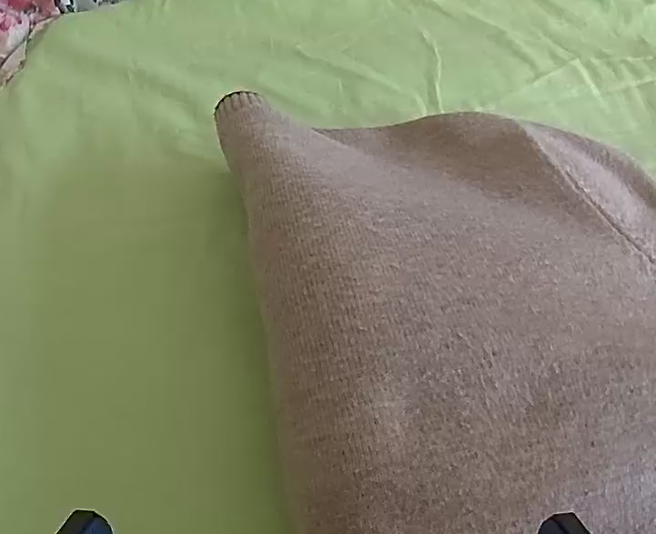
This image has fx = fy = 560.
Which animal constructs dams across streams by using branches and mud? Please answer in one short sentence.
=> The beaver constructs dams from branches and mud.
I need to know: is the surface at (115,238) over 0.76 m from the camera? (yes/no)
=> no
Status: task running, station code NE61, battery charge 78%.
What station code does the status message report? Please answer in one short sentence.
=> The reported station code is NE61.
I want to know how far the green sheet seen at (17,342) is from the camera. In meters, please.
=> 0.294 m
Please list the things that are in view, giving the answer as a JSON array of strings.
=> ["knitted garment", "green sheet", "floral fabric", "dark gripper tips"]
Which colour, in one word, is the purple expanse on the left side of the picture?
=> Green
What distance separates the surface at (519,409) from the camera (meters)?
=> 0.188 m
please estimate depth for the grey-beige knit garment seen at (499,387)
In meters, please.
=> 0.194 m
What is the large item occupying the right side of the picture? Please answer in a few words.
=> A brownish knitted garment
